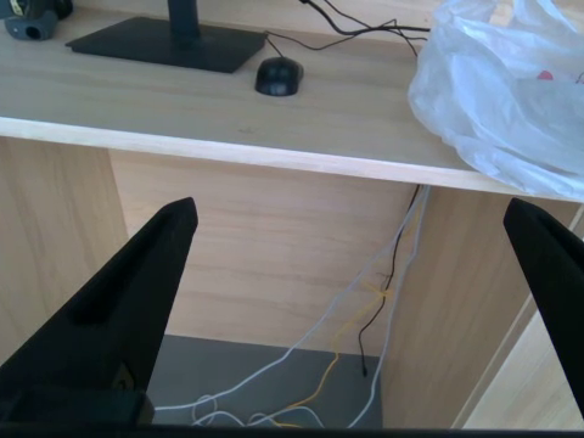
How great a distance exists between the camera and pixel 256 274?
109.9cm

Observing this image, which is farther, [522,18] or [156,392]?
[156,392]

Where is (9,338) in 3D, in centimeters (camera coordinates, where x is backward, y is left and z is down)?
(-75.0, 51.0, 21.8)

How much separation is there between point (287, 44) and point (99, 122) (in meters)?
0.421

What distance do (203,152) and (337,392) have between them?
3.396ft

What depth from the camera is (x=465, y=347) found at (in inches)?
22.92

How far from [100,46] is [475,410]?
0.730m

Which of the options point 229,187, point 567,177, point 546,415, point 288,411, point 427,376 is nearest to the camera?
point 567,177

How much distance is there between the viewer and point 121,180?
3.254ft

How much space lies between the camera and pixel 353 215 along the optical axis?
939 millimetres

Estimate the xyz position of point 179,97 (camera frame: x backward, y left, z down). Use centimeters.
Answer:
(-40.2, 11.0, -12.0)

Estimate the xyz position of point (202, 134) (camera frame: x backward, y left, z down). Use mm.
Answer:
(-306, 67, -64)

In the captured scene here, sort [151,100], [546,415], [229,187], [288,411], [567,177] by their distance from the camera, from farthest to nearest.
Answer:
1. [288,411]
2. [229,187]
3. [546,415]
4. [151,100]
5. [567,177]

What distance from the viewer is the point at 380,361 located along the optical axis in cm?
116.9

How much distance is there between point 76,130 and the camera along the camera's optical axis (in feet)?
0.993

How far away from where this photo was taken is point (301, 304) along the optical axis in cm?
113.7

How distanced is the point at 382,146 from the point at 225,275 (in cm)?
87.1

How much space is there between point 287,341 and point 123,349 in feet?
3.985

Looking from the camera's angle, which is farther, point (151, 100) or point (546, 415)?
point (546, 415)

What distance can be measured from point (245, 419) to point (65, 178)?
0.775 meters

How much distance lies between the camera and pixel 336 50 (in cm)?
63.4

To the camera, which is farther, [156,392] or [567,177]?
[156,392]

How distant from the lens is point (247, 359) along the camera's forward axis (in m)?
1.219
